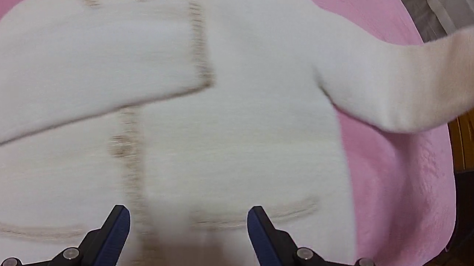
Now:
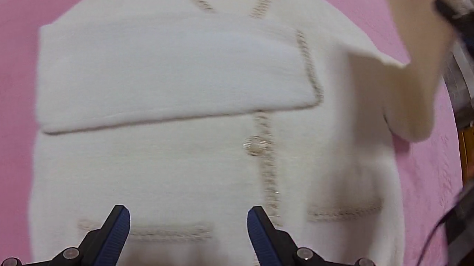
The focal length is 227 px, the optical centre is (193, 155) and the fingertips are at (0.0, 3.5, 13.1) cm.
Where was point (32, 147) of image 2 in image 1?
out of view
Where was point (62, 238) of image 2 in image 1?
out of view
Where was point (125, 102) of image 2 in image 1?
[16, 117]
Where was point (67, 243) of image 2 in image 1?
out of view
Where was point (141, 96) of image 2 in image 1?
[26, 109]
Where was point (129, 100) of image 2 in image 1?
[19, 115]
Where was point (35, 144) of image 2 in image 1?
out of view
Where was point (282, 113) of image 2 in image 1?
[154, 105]
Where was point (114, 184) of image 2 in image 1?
[13, 193]
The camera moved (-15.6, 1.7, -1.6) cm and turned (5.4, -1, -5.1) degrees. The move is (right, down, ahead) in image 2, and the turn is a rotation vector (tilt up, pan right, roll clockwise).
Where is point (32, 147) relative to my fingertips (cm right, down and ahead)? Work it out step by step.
In image 1: out of view, so can't triangulate
Depth by eye ≈ 24.6 cm
Right of the camera ≈ -21.5 cm
Down from the camera ≈ -1.1 cm
Offset = (right, down, depth) - fingertips = (-21.5, -1.1, 24.6) - (0.0, 3.5, 13.1) = (-21.5, -4.6, 11.5) cm
Is that point where the fingertips would close? no
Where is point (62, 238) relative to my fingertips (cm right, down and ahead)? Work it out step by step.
In image 1: out of view, so can't triangulate
Depth by eye ≈ 22.3 cm
Right of the camera ≈ -15.5 cm
Down from the camera ≈ 9.9 cm
Offset = (right, down, depth) - fingertips = (-15.5, 9.9, 22.3) - (0.0, 3.5, 13.1) = (-15.5, 6.4, 9.2) cm
Is that point where the fingertips would close? no
